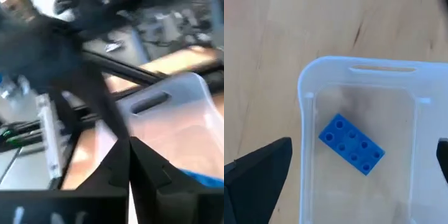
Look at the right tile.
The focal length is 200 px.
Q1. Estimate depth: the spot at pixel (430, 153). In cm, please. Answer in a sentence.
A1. The image puts the spot at pixel (430, 153) at a depth of 24.3 cm.

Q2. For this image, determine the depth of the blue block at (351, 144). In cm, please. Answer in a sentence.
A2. By my estimate, the blue block at (351, 144) is 19.8 cm from the camera.

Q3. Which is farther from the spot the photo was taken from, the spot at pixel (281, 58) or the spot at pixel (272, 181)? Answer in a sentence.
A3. When the spot at pixel (281, 58) and the spot at pixel (272, 181) are compared by camera distance, the farther is the spot at pixel (281, 58).

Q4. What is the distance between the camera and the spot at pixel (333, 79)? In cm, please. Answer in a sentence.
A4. The image puts the spot at pixel (333, 79) at a depth of 22.8 cm.

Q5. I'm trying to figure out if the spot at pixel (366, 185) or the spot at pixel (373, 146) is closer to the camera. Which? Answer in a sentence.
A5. In this photo, of the spot at pixel (366, 185) and the spot at pixel (373, 146), the one closer to the camera is the spot at pixel (373, 146).

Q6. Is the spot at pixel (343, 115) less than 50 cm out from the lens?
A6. Yes

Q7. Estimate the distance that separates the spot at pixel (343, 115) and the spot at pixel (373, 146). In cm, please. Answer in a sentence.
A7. The estimated distance from the spot at pixel (373, 146) to the spot at pixel (343, 115) is 5.2 cm.

